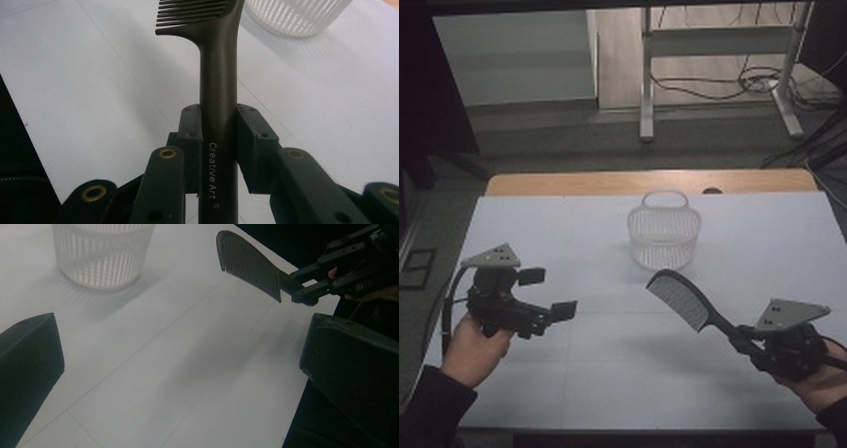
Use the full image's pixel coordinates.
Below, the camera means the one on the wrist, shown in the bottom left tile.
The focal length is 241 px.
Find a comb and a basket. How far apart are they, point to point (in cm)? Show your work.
Comb: pixel (250, 263), depth ~ 23.3 cm
Basket: pixel (102, 244), depth ~ 26.4 cm
Difference in the image plane ~ 15.5 cm
Depth difference = 26.4 - 23.3 = 3.1 cm
Distance = sqrt(difference in the image plane**2 + depth difference**2) = sqrt(15.5**2 + 3.1**2) = 15.8 cm
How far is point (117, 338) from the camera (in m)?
0.295
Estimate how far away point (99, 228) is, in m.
0.349
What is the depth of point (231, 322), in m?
0.376
